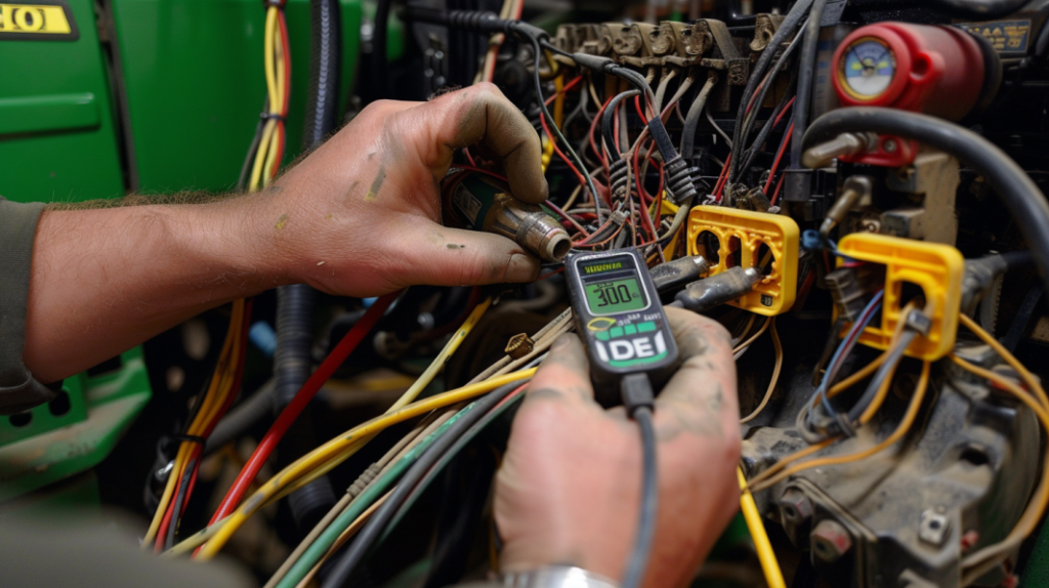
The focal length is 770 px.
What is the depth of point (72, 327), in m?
0.723
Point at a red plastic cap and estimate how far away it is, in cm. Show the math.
Location: (910, 70)
Edges: (833, 63), (984, 75)
Size in the image = sqrt((984 - 833)^2 + (75 - 63)^2) = 151 px
Actual size: about 11.0 cm
Depth = focal length * actual size / size in the image = 770 * 11.0 / 151 = 56.1 cm
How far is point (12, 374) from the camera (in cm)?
68.8
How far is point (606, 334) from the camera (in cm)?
58.6
